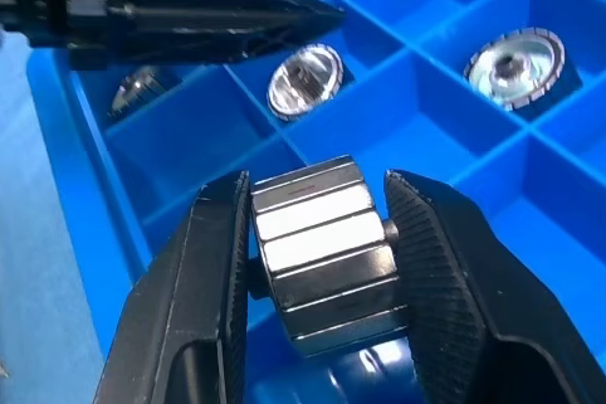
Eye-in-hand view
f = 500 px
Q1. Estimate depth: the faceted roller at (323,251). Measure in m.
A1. Approx. 0.088 m.

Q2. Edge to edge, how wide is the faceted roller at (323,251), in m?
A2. Approx. 0.024 m.

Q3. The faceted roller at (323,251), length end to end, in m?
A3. Approx. 0.035 m.

